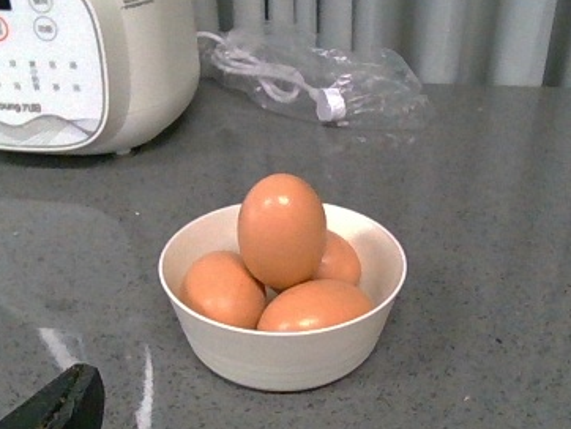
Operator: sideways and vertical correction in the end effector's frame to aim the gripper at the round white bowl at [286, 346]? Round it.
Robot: Left by 0.01 metres and down by 0.10 metres
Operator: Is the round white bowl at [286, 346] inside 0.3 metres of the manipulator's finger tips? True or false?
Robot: True
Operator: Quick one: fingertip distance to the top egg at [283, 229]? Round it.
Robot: 0.18 metres
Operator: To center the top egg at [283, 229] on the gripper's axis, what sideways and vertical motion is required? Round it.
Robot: Left by 0.01 metres and down by 0.07 metres
